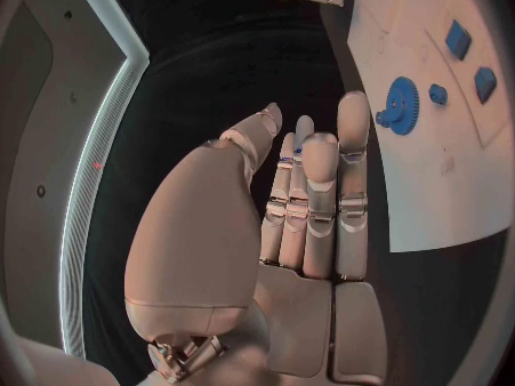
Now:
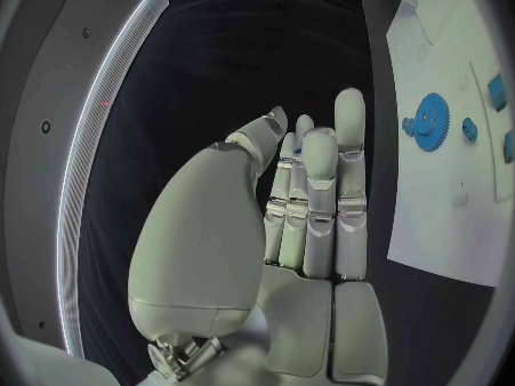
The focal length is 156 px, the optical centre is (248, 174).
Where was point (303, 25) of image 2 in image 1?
[274, 57]
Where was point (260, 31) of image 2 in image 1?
[236, 73]
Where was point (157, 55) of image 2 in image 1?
[142, 113]
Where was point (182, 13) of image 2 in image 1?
[162, 69]
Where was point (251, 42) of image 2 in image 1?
[229, 85]
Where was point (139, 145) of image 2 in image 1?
[134, 203]
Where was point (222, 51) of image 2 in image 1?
[203, 100]
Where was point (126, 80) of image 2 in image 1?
[115, 141]
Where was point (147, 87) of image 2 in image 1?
[137, 145]
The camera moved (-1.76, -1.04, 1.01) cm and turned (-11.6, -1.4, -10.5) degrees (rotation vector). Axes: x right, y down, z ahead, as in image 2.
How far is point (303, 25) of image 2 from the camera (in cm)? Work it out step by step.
Same point in image 1: (274, 57)
Lens distortion: too large to triangulate
Depth by eye ≈ 72.1 cm
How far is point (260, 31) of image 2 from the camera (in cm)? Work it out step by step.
Same point in image 1: (236, 73)
Lens distortion: too large to triangulate
Depth by eye ≈ 77.0 cm
